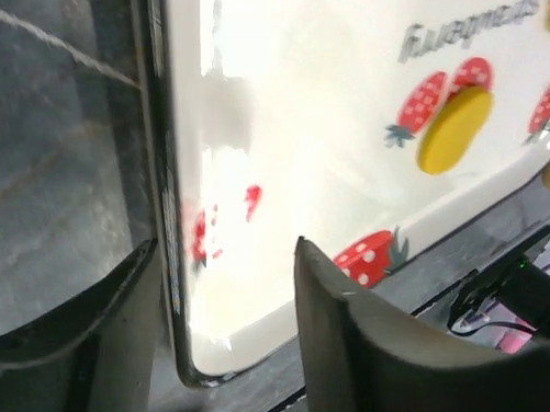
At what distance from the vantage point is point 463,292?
551mm

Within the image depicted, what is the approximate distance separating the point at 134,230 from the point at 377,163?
5.28 inches

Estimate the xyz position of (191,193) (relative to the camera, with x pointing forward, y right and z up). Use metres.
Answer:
(0.168, -0.030, 0.005)

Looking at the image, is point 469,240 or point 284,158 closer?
point 284,158

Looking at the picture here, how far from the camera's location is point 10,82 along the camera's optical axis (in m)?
0.111

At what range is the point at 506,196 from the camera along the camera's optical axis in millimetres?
393

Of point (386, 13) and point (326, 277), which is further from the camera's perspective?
point (386, 13)

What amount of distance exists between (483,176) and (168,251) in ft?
0.916

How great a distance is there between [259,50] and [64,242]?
0.293 ft

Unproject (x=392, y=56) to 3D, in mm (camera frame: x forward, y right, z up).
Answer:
(201, 49, 63)

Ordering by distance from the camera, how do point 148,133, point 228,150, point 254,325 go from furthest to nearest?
point 254,325 → point 228,150 → point 148,133

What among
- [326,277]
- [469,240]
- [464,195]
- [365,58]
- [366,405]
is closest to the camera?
[366,405]

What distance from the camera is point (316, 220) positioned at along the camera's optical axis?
242 millimetres

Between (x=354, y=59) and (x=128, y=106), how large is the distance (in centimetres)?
9.3

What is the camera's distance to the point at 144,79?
12.0 centimetres

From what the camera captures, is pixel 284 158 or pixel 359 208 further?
pixel 359 208

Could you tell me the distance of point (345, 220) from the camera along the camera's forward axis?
263 mm

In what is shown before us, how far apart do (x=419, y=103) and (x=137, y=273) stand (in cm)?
17.8

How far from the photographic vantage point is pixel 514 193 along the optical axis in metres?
0.397

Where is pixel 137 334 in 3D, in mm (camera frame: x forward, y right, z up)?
(105, -31, -29)

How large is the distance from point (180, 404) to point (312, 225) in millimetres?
133

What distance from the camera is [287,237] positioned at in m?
0.234

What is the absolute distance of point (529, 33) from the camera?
0.890 ft
